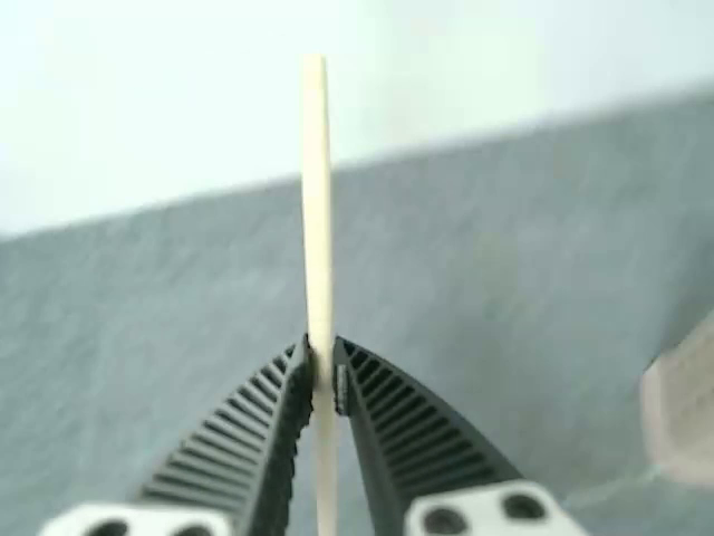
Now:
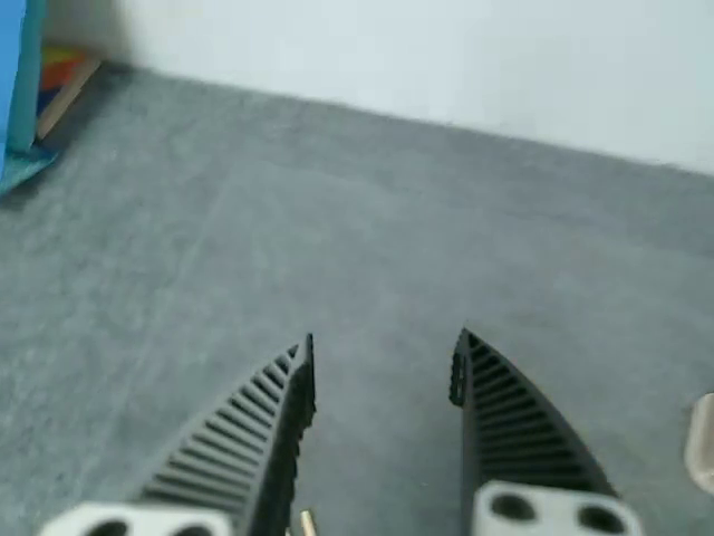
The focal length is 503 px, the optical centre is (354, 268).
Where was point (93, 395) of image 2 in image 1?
out of view
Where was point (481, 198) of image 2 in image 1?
[377, 240]
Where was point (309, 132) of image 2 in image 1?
[181, 239]
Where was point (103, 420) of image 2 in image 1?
out of view
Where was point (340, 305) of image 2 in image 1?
hidden
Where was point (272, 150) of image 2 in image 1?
[148, 275]
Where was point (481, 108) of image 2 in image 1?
[344, 147]
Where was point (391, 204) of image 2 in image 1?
[288, 286]
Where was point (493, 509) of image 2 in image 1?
on the gripper
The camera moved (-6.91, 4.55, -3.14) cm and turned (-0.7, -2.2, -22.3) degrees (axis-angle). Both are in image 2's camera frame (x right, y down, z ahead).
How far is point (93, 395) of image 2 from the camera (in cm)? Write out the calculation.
In image 1: out of view, so can't triangulate
Depth ≈ 32.5 cm
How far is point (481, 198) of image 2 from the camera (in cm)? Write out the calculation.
In image 1: (377, 240)
Lens distortion: small
Without the rotation = (377, 240) rotated by (0.7, 2.2, 22.3) degrees = (406, 248)
Disparity in x = 406 - 481 = -75 px
Pixels from centre = 406 - 354 = 52 px
Depth = (focal length · move right - pixels from centre · move ahead) / disparity = (503 · (-6.91) - 52 · (-3.14)) / (-75) = (-3475.73 - (-163.28)) / (-75) = -3312.45 / (-75) = 44.2 cm
